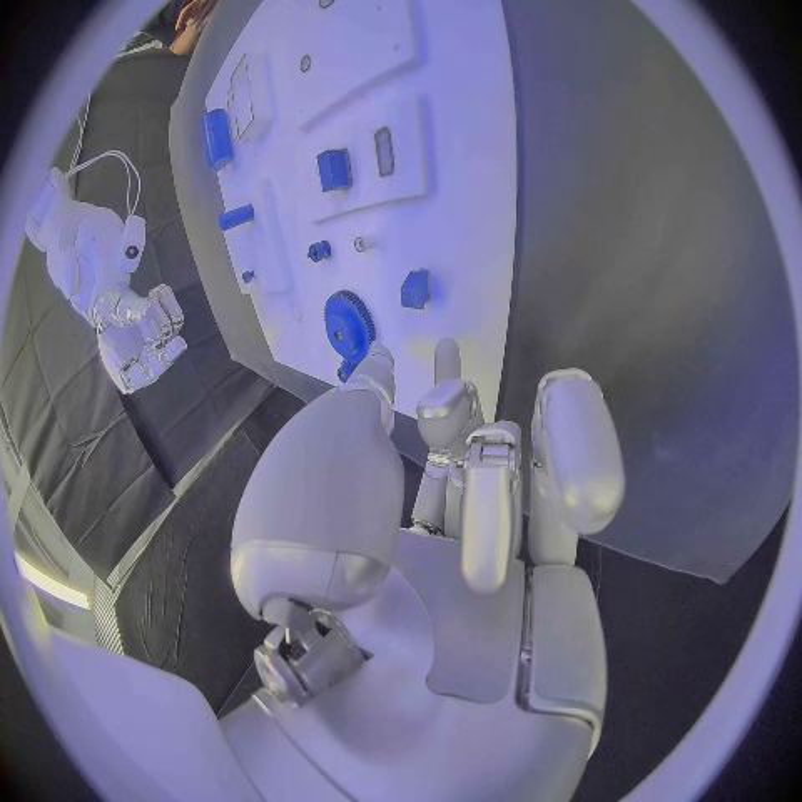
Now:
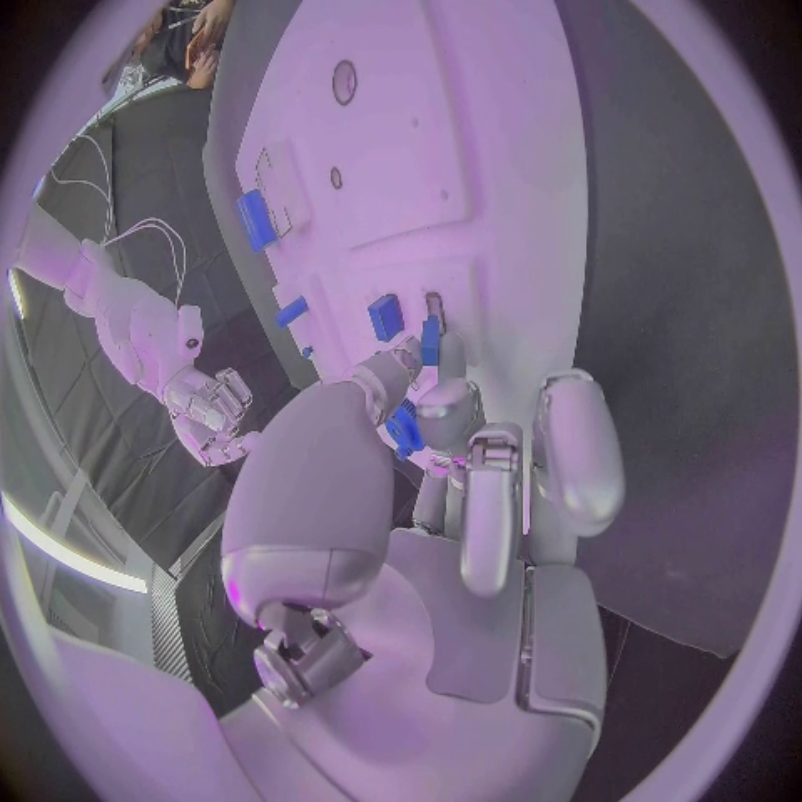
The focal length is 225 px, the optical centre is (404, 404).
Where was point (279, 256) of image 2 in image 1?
[233, 175]
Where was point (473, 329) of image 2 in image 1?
[418, 151]
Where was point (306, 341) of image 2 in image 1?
[248, 265]
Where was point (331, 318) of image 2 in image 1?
[277, 222]
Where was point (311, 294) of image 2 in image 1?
[259, 199]
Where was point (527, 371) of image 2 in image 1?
[473, 189]
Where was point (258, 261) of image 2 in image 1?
[209, 201]
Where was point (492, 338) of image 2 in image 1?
[437, 164]
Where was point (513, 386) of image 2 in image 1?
[461, 213]
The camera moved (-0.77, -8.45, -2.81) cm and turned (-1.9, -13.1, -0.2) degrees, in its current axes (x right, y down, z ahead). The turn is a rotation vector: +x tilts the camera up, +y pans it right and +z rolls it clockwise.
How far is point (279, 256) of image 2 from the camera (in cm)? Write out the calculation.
Same point in image 1: (233, 175)
Lens distortion: too large to triangulate
Estimated depth ≈ 25.1 cm
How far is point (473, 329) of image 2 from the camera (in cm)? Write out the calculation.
Same point in image 1: (418, 151)
Lens distortion: too large to triangulate
Estimated depth ≈ 11.6 cm
